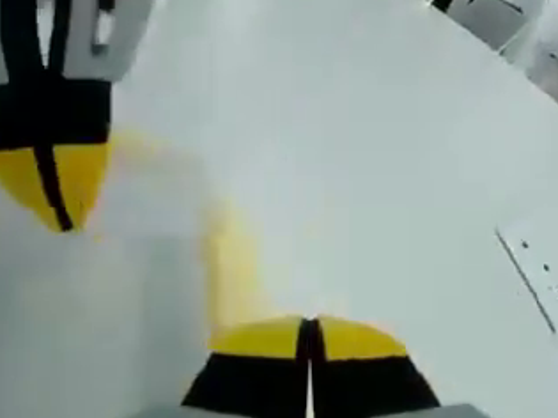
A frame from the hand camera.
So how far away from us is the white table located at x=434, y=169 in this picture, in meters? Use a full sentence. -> Relative to the camera, the white table located at x=434, y=169 sits at a depth of 0.374 m.
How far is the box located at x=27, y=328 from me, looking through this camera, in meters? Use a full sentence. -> In this image, the depth of the box located at x=27, y=328 is roughly 0.167 m.
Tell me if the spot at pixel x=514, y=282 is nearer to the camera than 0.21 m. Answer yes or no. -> no
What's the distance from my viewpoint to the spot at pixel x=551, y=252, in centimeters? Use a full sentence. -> The depth of the spot at pixel x=551, y=252 is 31.8 cm.
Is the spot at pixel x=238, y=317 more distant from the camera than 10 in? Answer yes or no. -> no
